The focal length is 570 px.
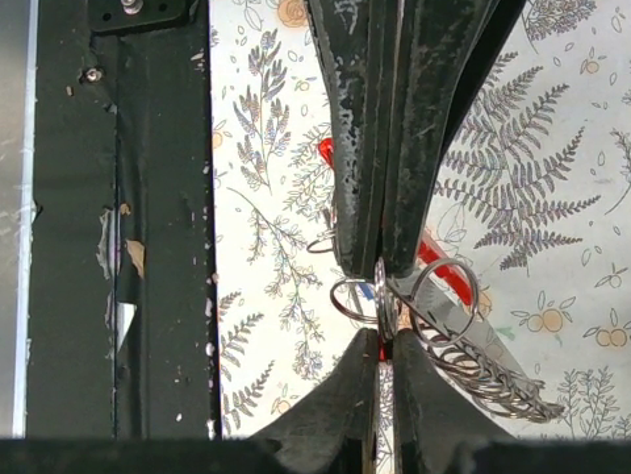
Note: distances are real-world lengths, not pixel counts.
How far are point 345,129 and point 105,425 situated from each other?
308 millimetres

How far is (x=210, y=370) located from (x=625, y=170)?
0.887 ft

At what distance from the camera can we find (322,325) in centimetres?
33.5

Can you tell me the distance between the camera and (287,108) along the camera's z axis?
373 millimetres

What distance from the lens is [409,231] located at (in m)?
0.11

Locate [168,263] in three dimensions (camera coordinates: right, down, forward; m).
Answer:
(-0.090, 0.017, 0.367)

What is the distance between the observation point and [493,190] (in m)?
0.33

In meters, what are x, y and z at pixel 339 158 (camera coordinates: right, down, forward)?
(0.005, -0.014, 0.106)

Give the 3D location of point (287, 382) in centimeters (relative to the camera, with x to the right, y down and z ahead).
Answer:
(-1.6, 8.5, 33.2)

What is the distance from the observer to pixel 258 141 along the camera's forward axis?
37.2 centimetres

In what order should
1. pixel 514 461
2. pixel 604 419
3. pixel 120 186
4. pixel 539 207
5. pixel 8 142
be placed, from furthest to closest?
pixel 8 142, pixel 120 186, pixel 539 207, pixel 604 419, pixel 514 461

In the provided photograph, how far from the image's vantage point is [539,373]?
0.30 metres

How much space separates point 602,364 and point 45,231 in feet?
1.15

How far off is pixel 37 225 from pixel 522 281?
30.9 cm

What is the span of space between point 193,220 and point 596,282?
0.24 meters

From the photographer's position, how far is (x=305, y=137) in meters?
0.36

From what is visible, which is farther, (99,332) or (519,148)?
(99,332)

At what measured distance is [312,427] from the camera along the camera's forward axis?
0.08 m

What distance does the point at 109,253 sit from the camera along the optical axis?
37.6 cm

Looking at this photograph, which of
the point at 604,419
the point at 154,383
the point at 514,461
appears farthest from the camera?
the point at 154,383

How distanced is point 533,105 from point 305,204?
15.0cm

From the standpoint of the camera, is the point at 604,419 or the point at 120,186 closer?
the point at 604,419

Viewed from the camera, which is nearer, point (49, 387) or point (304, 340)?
point (304, 340)
